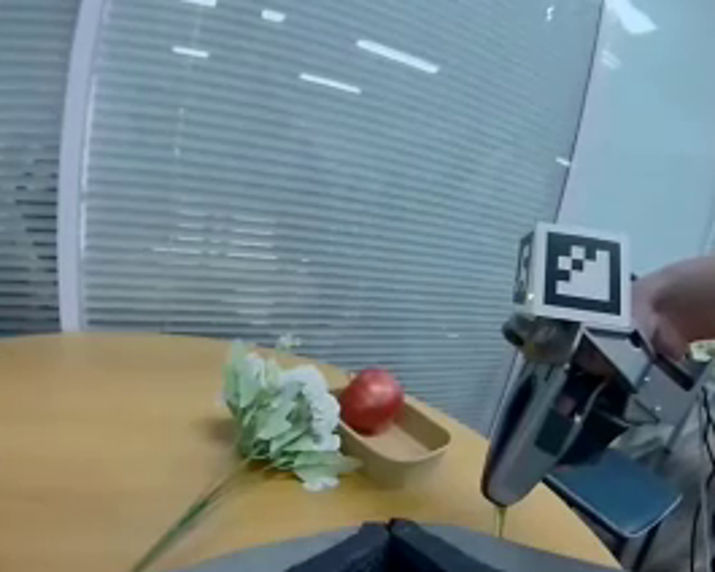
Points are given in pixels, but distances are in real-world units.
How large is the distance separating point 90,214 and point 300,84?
42.4cm

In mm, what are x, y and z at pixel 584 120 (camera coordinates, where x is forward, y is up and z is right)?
(948, 441, 582)

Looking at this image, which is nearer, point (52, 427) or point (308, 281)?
point (52, 427)

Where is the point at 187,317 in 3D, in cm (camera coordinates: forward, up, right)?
(72.8, -5.5, -31.7)

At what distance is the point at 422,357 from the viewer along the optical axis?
97.2 centimetres

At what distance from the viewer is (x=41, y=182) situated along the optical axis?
572 mm

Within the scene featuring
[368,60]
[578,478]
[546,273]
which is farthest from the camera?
[578,478]

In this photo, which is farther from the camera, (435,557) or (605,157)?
(605,157)

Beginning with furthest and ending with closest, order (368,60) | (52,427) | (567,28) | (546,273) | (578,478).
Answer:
(578,478), (567,28), (368,60), (52,427), (546,273)

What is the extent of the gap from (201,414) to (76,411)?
15.2 cm

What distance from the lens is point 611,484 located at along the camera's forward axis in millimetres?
936

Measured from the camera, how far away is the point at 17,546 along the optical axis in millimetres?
233

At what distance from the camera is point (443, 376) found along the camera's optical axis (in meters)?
1.02

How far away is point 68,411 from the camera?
41.4 cm

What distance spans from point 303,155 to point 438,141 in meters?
0.29

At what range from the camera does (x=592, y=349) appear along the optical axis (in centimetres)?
22.4

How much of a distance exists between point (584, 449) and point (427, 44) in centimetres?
78.2

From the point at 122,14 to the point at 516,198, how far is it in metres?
0.89

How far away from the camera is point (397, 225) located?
0.85 meters

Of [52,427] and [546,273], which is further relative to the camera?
[52,427]

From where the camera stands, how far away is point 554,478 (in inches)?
37.17

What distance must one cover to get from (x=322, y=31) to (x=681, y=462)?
2.72 m

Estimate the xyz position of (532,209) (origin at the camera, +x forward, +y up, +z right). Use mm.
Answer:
(975, 199, 439)
